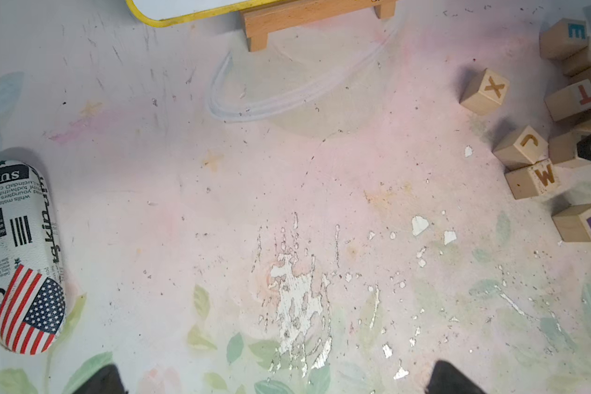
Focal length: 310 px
Question: Sweeping the small light-wood letter cube at (581,222) away from the American flag means moving it which way in the image, right or left?
1: left
2: right
Answer: 2

Question: In the image, which direction should the plain block at (522,149) be nudged to increase its distance from the American flag, left or right?
1: left
2: right
Answer: 2

Question: A scanner reads this picture one horizontal line at a time, beginning with the top line. Which of the plain block at (522,149) or the small light-wood letter cube at (581,222) does it reach first?
1: the small light-wood letter cube
2: the plain block
Answer: 2

Question: If you pan a magnifier upward starting at the photo's bottom edge, which of the plain block at (522,149) or the American flag does it pass over first?
1: the American flag
2: the plain block
Answer: 1

Question: If the two vertical halves of the frame changed places, would the small light-wood letter cube at (581,222) be found to the right of the centre line?
1: yes
2: no
Answer: 2

